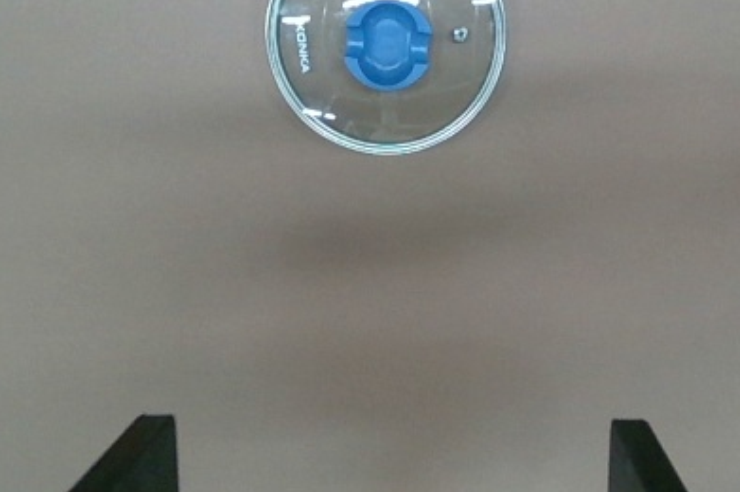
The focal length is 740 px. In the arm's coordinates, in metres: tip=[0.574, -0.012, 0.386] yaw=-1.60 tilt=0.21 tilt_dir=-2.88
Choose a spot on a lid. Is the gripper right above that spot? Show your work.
Lid: at (385, 23)
Spot straight below the gripper: (394, 89)
Offset right in the picture ≈ -0.005 m
Offset up in the picture ≈ 0.053 m
Picture right, in the arm's axes = (cos(yaw), sin(yaw)) = (cos(-1.60), sin(-1.60)) = (-0.029, -1.000)
Picture up, in the arm's axes = (-sin(yaw), cos(yaw)) = (1.000, -0.029)
Move = offset right · picture right + offset up · picture up = -0.005 · (-0.029, -1.000) + 0.053 · (1.000, -0.029) = (0.053, 0.003) m
New position = tip + move = (0.574, -0.012) + (0.053, 0.003) = (0.627, -0.009) m
Distance to move = √(0.053² + 0.003²) = 0.053 m
Lined up (within 0.02 m)? 0.053 ≥ 0.02, so no
